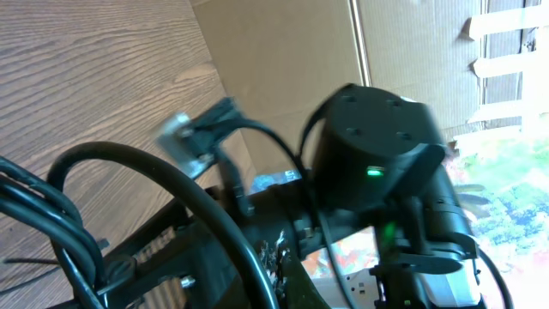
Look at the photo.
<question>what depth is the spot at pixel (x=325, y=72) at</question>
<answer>839mm</answer>
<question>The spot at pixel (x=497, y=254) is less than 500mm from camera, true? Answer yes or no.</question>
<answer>No</answer>
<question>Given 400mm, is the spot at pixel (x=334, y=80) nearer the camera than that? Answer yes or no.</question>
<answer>No</answer>
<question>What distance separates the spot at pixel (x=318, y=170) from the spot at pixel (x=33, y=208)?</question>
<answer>138mm</answer>
